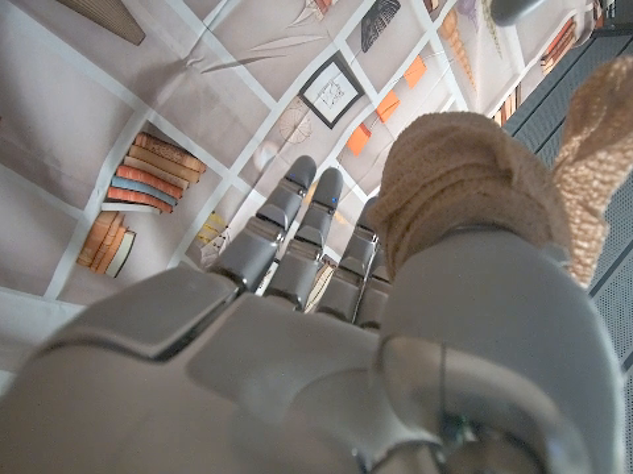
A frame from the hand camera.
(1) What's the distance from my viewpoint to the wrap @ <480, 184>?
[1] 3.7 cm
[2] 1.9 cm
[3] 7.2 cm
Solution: 3
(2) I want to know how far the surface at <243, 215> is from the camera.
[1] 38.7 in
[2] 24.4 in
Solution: 2
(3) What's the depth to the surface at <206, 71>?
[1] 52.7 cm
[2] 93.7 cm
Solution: 1
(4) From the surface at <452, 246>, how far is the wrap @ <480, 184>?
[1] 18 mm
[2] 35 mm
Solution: 1
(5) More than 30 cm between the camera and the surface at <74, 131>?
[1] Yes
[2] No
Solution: 1
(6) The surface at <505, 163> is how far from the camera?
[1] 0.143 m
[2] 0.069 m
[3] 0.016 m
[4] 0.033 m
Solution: 2
